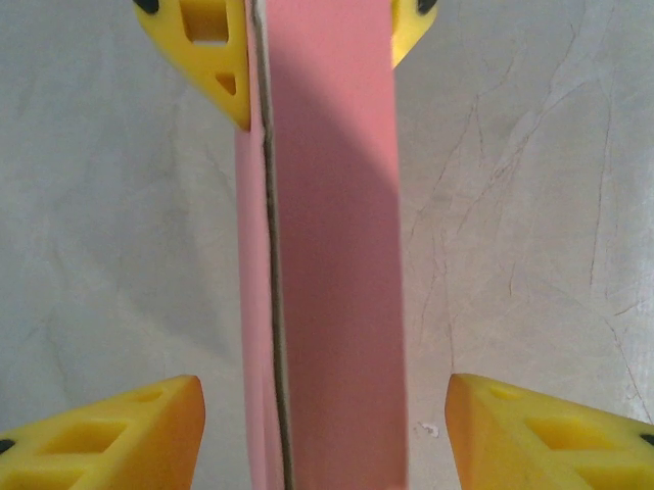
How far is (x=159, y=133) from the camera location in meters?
0.292

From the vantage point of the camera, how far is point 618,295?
20.2 cm

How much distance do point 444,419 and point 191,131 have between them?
24.6cm

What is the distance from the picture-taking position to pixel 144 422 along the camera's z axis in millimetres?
69

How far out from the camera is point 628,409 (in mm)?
193

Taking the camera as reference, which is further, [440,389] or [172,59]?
[440,389]

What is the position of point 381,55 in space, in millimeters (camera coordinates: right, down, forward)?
(12, -39, 81)

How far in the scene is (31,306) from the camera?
0.297 m

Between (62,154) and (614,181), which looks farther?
(62,154)

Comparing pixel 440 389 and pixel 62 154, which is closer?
pixel 440 389

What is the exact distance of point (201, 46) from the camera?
9.7cm

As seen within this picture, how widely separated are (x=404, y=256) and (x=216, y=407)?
14.8cm

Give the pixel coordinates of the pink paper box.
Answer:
(327, 256)

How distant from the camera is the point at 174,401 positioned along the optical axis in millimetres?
77

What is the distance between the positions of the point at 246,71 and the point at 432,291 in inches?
6.47

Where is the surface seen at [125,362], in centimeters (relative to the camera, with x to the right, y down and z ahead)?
(-13.2, 7.9, 26.9)

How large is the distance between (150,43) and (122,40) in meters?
0.029

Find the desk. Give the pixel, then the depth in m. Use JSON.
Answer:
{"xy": [531, 204], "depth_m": 0.219}

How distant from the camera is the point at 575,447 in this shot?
0.070 m
